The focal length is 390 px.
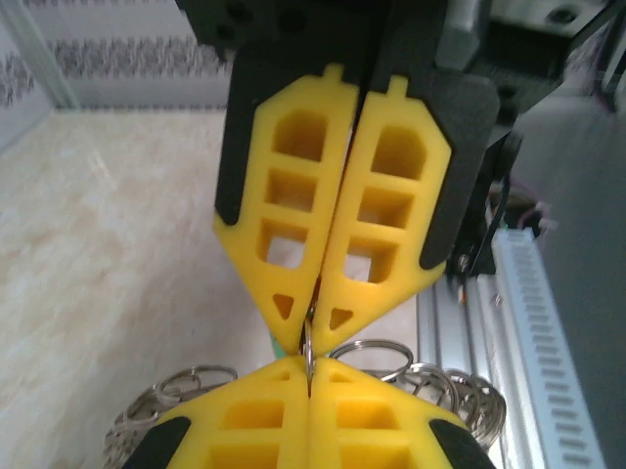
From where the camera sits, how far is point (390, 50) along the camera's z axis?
77 millimetres

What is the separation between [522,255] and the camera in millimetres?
414

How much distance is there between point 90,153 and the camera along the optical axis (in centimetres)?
64.0

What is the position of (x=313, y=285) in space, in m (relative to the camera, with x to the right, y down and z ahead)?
(0.002, 0.011, 0.088)

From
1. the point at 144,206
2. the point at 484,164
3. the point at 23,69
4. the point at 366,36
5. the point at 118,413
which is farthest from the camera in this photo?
the point at 23,69

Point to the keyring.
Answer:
(308,345)

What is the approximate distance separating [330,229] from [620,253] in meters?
0.46

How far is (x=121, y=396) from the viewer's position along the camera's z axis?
0.34 metres

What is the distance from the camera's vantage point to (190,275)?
43.7 centimetres

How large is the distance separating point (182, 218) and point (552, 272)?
436 mm

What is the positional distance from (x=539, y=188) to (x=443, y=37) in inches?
19.33

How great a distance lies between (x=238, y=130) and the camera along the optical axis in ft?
0.27

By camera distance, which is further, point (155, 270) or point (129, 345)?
point (155, 270)

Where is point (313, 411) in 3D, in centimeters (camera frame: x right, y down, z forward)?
(0.1, 3.0, 6.7)

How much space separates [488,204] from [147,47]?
0.66m

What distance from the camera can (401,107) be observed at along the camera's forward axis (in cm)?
7.9

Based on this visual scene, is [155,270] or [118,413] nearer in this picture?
[118,413]

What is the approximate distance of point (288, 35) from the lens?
80mm
